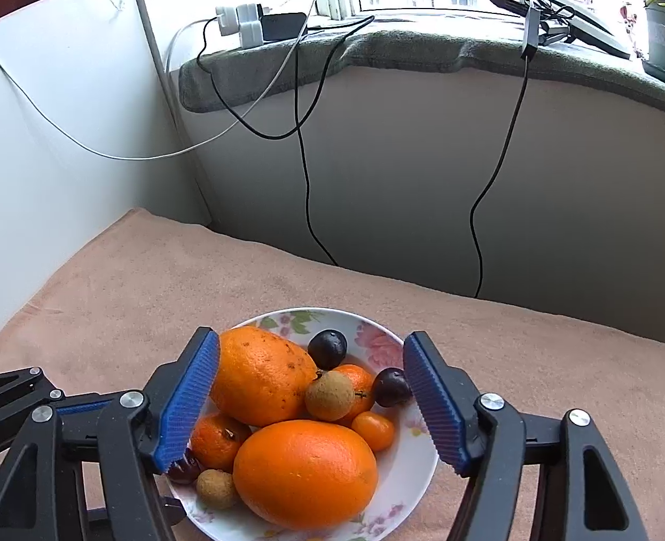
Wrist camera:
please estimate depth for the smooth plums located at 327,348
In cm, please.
21.1cm
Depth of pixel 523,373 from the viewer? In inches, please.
8.2in
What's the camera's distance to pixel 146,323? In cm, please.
29.2cm
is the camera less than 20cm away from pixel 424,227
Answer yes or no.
no
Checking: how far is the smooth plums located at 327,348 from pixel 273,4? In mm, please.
887mm
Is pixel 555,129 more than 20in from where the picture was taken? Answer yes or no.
no
